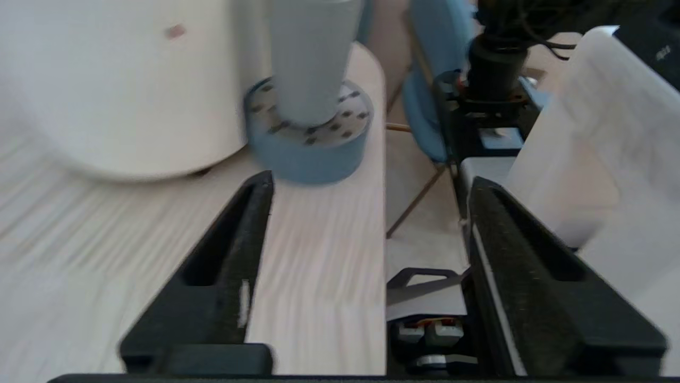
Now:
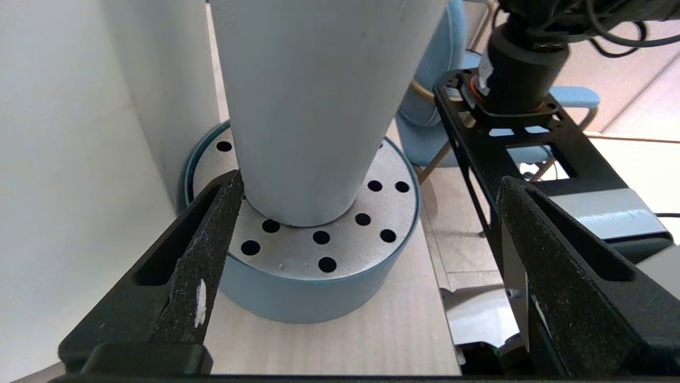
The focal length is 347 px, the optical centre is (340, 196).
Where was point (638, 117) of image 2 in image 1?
out of view
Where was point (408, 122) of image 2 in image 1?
[428, 125]
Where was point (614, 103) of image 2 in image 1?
hidden
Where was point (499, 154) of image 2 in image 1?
[467, 133]
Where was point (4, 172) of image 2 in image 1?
[183, 76]
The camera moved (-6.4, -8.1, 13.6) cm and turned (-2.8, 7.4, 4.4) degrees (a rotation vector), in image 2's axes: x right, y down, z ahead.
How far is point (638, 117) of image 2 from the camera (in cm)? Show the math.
Same point in image 1: out of view, so can't triangulate
Depth ≈ 157.4 cm
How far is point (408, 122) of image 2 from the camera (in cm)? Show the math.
Same point in image 1: (428, 125)
Lens distortion: small
Corrected for the turn = (428, 125) rotated by (2.8, -7.4, -4.4) degrees = (376, 104)
Disparity in x = 376 - 408 = -32 px
Pixels from centre = 376 - 340 = 36 px
Depth = (focal length · move right - pixels from centre · move ahead) / disparity = (347 · (-6.4) - 36 · 13.6) / (-32) = (-2220.8 - 489.6) / (-32) = -2710.4 / (-32) = 84.7 cm
